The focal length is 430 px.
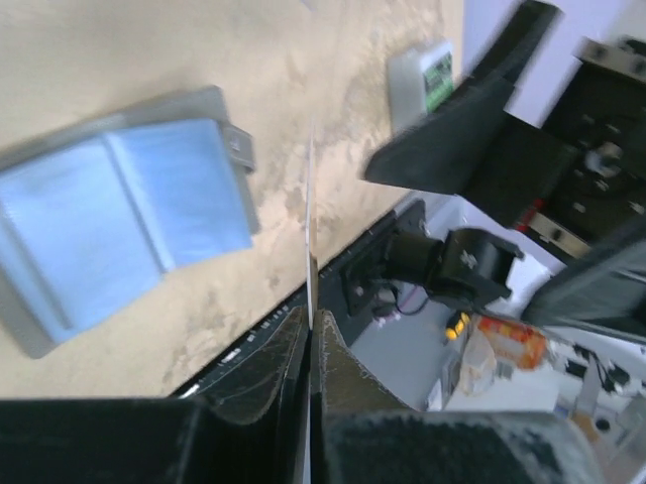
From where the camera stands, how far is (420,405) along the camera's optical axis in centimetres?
82.1

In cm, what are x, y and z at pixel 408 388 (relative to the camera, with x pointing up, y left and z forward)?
(-25.5, -14.8, 74.4)

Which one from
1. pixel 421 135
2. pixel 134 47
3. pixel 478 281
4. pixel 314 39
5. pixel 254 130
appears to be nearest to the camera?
pixel 421 135

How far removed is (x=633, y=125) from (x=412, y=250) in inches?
13.36

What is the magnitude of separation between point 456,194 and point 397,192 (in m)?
0.321

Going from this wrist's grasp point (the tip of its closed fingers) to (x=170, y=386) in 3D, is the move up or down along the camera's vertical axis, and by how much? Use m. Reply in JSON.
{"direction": "down", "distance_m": 0.082}

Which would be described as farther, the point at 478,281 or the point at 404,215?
the point at 404,215

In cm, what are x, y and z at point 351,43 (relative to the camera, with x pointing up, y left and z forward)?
(18.8, -2.7, 41.0)

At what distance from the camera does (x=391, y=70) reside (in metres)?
0.471

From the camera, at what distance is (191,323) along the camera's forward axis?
0.326 m

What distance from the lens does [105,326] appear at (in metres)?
0.270

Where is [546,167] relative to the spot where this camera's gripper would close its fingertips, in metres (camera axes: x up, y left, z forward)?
(0.061, -0.111, 0.056)

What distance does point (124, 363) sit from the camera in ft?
0.943

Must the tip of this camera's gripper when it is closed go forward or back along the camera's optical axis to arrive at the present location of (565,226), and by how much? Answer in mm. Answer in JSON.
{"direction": "forward", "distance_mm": 57}

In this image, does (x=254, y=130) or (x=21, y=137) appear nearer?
(x=21, y=137)

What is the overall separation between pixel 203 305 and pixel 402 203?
12.91 inches

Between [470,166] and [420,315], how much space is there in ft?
1.683

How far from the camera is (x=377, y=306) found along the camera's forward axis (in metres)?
0.564

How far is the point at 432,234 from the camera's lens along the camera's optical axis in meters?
0.681

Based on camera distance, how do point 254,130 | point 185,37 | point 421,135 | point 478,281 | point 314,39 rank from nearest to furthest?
1. point 421,135
2. point 185,37
3. point 254,130
4. point 314,39
5. point 478,281

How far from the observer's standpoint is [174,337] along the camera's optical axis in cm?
31.6

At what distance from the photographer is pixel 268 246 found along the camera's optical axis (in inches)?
14.92

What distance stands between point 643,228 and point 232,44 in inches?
10.53

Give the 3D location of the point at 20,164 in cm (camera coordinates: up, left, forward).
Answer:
(3.6, 14.2, 20.6)

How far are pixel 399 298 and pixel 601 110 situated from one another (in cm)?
43.0

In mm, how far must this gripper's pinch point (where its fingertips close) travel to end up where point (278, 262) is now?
249

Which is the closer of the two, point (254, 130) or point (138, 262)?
point (138, 262)
